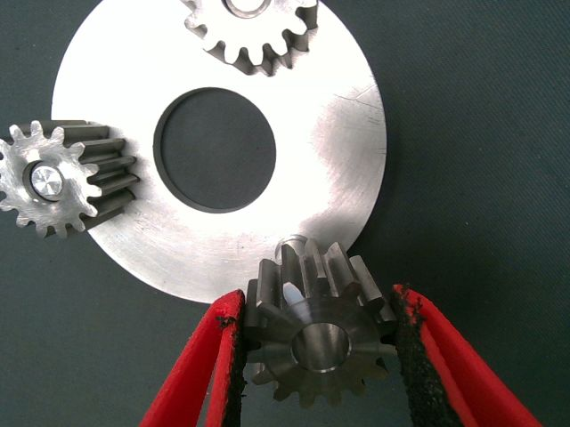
Give the depth of point <146, 93> relative to the camera. Use centimetres. Just the number.
13.4
how far is point <146, 93> from point <464, 234> in real life
Use centimetres. Just the number.
14.5
Quick one: point <464, 234> or point <184, 366>, which is farther out from the camera?
point <464, 234>
